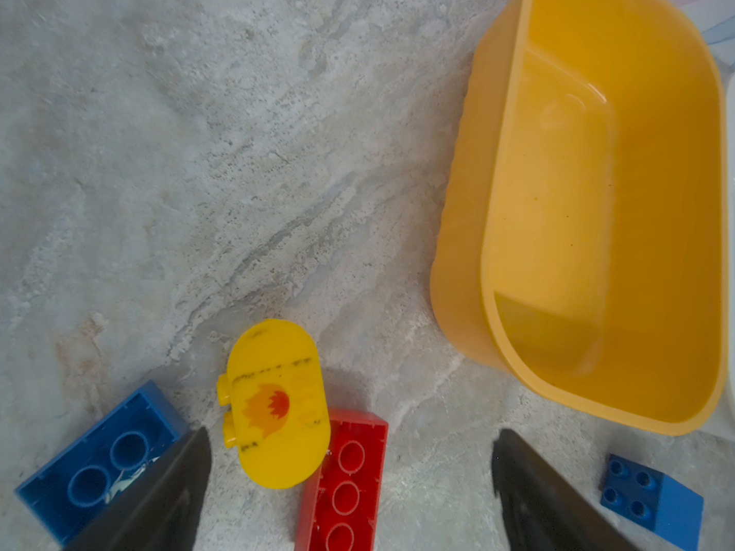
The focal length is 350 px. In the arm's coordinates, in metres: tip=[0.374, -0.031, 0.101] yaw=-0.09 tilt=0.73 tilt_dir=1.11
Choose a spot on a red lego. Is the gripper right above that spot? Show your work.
Red lego: at (339, 509)
Where the gripper would land: (305, 405)
Error right in the picture ≈ 0.018 m
Error up in the picture ≈ -0.046 m
Picture right, in the arm's axes = (cos(yaw), sin(yaw)) = (cos(-0.09), sin(-0.09)) = (0.996, -0.090)
Picture up, in the arm's axes = (-sin(yaw), cos(yaw)) = (0.090, 0.996)
Move = error right × picture right + error up × picture up = 0.018 × (0.996, -0.090) + (-0.046) × (0.090, 0.996) = (0.014, -0.047) m
Goal = tip + move = (0.374, -0.031) + (0.014, -0.047) = (0.388, -0.078) m
Distance to move = √(0.014² + (-0.047)²) = 0.049 m
Lined up (within 0.02 m)? 0.049 ≥ 0.02, so no
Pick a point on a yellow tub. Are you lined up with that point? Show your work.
Yellow tub: at (580, 269)
Where the gripper would land: (305, 405)
Error right in the picture ≈ 0.201 m
Error up in the picture ≈ 0.066 m
Picture right, in the arm's axes = (cos(yaw), sin(yaw)) = (cos(-0.09), sin(-0.09)) = (0.996, -0.090)
Picture up, in the arm's axes = (-sin(yaw), cos(yaw)) = (0.090, 0.996)
Move = error right × picture right + error up × picture up = 0.201 × (0.996, -0.090) + 0.066 × (0.090, 0.996) = (0.206, 0.048) m
Goal = tip + move = (0.374, -0.031) + (0.206, 0.048) = (0.580, 0.017) m
Distance to move = √(0.206² + 0.048²) = 0.212 m
Lined up (within 0.02 m)? 0.212 ≥ 0.02, so no
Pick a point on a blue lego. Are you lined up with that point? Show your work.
Blue lego: at (645, 496)
Where the gripper would land: (305, 405)
Error right in the picture ≈ 0.212 m
Error up in the picture ≈ -0.065 m
Picture right, in the arm's axes = (cos(yaw), sin(yaw)) = (cos(-0.09), sin(-0.09)) = (0.996, -0.090)
Picture up, in the arm's axes = (-sin(yaw), cos(yaw)) = (0.090, 0.996)
Move = error right × picture right + error up × picture up = 0.212 × (0.996, -0.090) + (-0.065) × (0.090, 0.996) = (0.205, -0.084) m
Goal = tip + move = (0.374, -0.031) + (0.205, -0.084) = (0.579, -0.115) m
Distance to move = √(0.205² + (-0.084)²) = 0.222 m
Lined up (within 0.02 m)? 0.222 ≥ 0.02, so no
